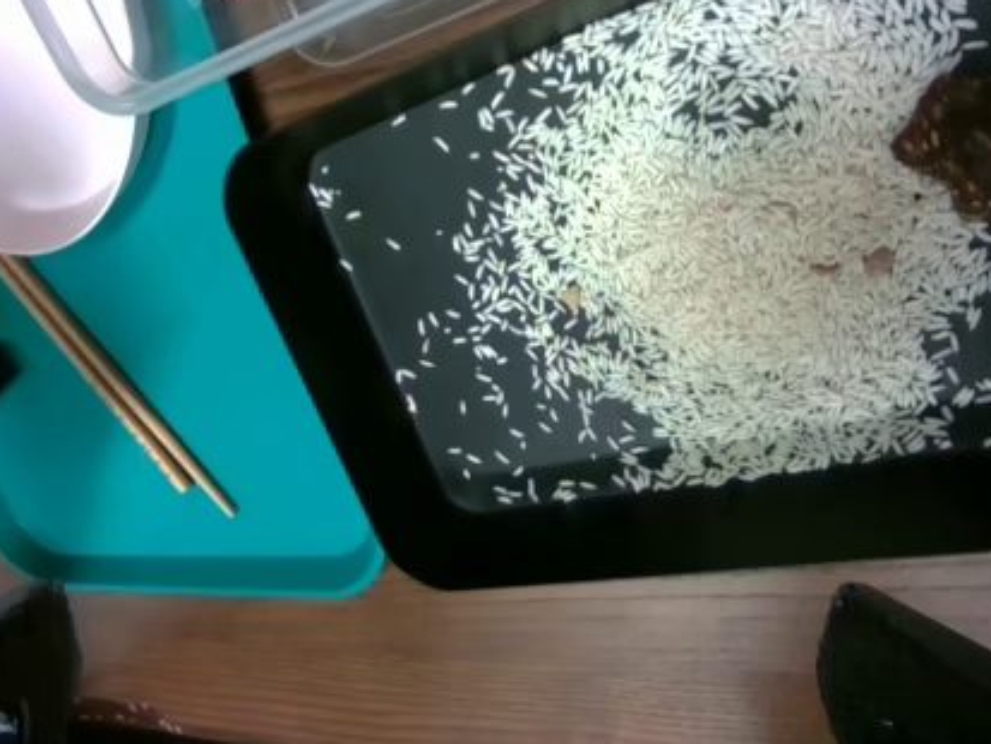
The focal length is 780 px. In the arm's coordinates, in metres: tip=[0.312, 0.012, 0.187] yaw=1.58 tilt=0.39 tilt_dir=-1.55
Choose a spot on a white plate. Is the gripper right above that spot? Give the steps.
White plate: at (10, 159)
Where the gripper would land: (667, 218)
Error right in the picture: about -0.296 m
Error up in the picture: about -0.003 m
Picture right, in the arm's axes = (cos(yaw), sin(yaw)) = (cos(1.58), sin(1.58)) = (-0.009, 1.000)
Picture up, in the arm's axes = (-sin(yaw), cos(yaw)) = (-1.000, -0.009)
Move = error right * picture right + error up * picture up = -0.296 * (-0.009, 1.000) + (-0.003) * (-1.000, -0.009) = (0.006, -0.296) m
Target = tip + move = (0.312, 0.012) + (0.006, -0.296) = (0.318, -0.284) m
Distance to move = sqrt(0.006^2 + (-0.296)^2) = 0.296 m
Lined up (within 0.02 m)? 0.296 >= 0.02, so no
